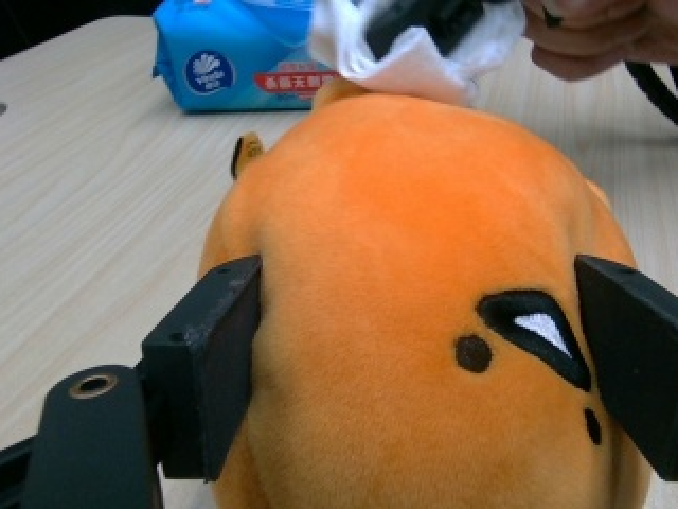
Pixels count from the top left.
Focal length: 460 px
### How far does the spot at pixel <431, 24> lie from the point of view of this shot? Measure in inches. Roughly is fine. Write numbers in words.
Five inches

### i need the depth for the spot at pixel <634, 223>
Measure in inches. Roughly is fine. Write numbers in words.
Nine inches

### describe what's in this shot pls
A black gripper holds an orange plush toy on a light wood-look table, with a crumpled white tissue or wipe held above it, a blue Vinda pack behind and a person's hand at the top right.

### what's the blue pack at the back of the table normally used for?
Holding tissues or wipes

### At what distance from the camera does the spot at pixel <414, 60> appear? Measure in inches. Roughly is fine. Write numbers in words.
Five inches

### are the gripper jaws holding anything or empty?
They're closed around an orange plush toy.

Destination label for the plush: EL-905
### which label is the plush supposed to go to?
The plush should go to EL-905.

